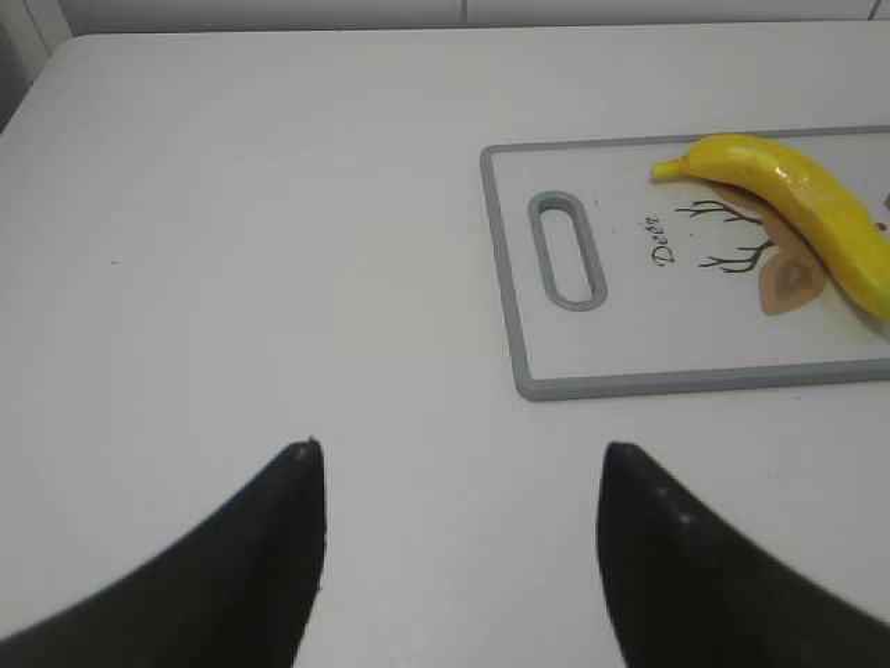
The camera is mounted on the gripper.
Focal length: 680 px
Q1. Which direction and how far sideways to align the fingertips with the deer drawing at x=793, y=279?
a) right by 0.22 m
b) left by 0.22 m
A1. a

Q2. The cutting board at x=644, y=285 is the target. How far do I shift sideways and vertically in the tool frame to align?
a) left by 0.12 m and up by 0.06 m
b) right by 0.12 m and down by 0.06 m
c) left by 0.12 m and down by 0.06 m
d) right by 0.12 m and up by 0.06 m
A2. b

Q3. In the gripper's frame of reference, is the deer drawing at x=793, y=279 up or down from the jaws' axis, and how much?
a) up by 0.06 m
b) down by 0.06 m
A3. b

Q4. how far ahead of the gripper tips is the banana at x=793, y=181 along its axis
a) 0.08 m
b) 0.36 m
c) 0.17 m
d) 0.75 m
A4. b

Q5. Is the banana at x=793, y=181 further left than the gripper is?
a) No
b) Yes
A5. a

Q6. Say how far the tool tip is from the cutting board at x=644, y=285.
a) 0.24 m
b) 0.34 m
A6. b

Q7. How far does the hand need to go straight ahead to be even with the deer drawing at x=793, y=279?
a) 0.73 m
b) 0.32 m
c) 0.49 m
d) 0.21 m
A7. b

